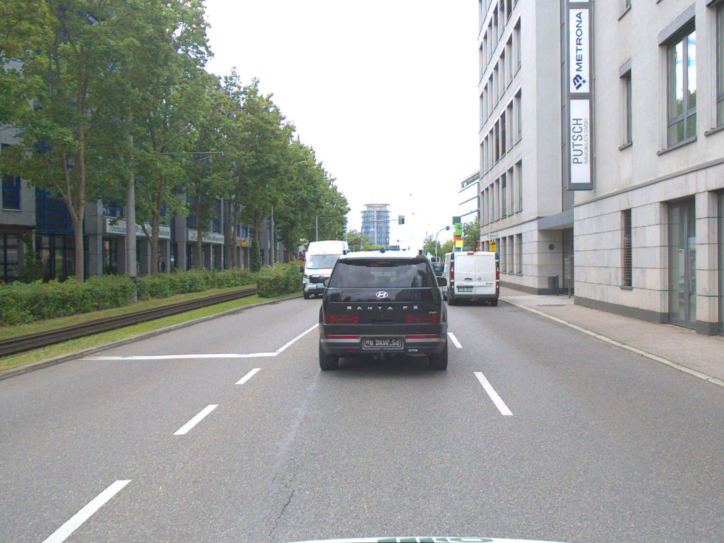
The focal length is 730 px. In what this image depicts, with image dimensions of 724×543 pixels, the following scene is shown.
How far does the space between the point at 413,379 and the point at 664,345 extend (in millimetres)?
5647

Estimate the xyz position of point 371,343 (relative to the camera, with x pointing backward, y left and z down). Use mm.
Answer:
(-9658, -132, 909)

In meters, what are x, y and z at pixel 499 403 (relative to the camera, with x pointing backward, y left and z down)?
(-8.02, -1.52, 1.40)

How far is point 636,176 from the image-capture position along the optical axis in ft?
61.7

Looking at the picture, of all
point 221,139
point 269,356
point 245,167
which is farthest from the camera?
point 245,167

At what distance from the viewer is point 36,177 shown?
27.2m

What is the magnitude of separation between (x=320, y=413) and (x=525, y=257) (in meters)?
29.2

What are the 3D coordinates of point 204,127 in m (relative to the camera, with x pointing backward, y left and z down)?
(-39.91, 8.51, -7.39)

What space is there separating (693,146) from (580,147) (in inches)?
300

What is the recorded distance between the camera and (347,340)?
970 cm

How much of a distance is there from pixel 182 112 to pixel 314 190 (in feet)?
124

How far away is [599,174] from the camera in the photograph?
878 inches

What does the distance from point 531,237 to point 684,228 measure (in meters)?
17.6

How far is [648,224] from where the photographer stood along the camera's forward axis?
17.9m

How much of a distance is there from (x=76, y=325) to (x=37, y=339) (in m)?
3.30

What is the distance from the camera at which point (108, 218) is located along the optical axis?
39.5 m

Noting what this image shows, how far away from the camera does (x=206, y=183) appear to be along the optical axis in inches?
1746

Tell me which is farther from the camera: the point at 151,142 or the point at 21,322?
the point at 151,142

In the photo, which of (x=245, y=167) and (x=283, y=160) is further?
(x=283, y=160)

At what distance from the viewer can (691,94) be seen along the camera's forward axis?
15831 mm

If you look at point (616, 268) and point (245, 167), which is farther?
point (245, 167)

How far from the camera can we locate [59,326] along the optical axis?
21669 mm

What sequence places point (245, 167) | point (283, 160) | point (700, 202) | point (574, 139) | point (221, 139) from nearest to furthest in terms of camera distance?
point (700, 202)
point (574, 139)
point (221, 139)
point (245, 167)
point (283, 160)
